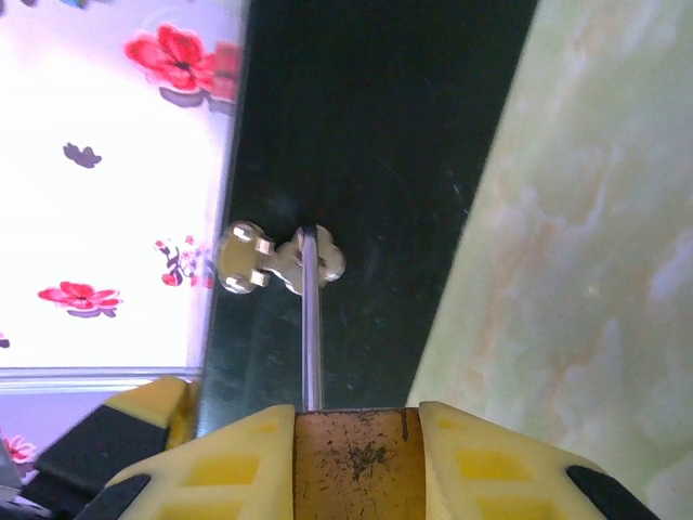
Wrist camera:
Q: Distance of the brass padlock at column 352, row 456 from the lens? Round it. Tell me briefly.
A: I'd estimate 3 in.
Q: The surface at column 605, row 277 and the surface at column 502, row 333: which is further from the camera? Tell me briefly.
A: the surface at column 502, row 333
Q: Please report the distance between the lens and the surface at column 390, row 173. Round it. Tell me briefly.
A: That's 5 in.
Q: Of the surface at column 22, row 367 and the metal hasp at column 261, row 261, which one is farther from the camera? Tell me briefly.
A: The surface at column 22, row 367, by depth.
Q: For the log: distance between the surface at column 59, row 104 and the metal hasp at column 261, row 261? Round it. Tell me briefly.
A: They're about 19 in apart.
